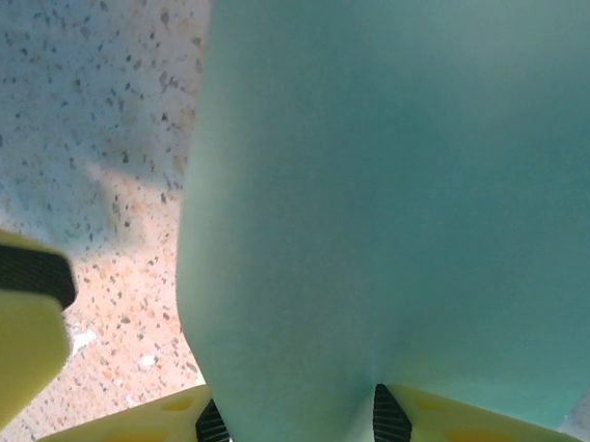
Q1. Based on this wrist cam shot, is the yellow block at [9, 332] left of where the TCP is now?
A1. yes

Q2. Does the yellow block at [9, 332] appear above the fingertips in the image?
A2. yes

